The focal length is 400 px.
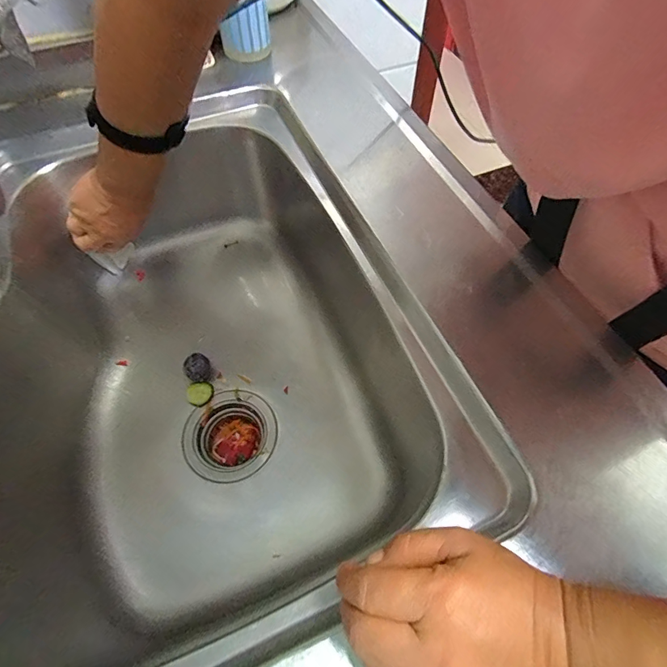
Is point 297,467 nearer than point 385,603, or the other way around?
point 385,603

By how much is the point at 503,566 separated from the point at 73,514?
41.1 centimetres

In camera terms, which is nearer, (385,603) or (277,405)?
(385,603)

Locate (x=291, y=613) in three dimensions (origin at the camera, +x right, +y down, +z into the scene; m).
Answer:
(-0.026, 0.171, 0.246)

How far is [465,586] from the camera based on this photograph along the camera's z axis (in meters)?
0.193

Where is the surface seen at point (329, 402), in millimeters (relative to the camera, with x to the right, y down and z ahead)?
(-5, 87, 509)

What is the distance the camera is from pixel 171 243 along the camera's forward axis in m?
0.601

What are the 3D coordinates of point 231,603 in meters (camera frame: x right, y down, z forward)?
(-0.096, 0.255, 0.379)

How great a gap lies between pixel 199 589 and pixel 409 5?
1.088 metres

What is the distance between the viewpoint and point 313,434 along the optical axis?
489 mm

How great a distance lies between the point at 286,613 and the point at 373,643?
0.075m

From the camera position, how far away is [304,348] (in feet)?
1.814

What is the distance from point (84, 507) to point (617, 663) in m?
0.452

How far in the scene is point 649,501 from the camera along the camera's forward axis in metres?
0.265

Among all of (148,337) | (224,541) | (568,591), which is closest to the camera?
(568,591)

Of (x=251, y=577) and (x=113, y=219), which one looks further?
(x=113, y=219)

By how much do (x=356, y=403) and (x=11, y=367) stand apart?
0.400m

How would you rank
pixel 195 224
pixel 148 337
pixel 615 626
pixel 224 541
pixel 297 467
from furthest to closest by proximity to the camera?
1. pixel 195 224
2. pixel 148 337
3. pixel 297 467
4. pixel 224 541
5. pixel 615 626

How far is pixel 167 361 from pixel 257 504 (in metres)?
0.227

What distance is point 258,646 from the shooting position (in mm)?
236

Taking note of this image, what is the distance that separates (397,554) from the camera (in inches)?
9.02

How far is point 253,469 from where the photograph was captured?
466mm

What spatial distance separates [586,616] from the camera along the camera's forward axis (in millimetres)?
185
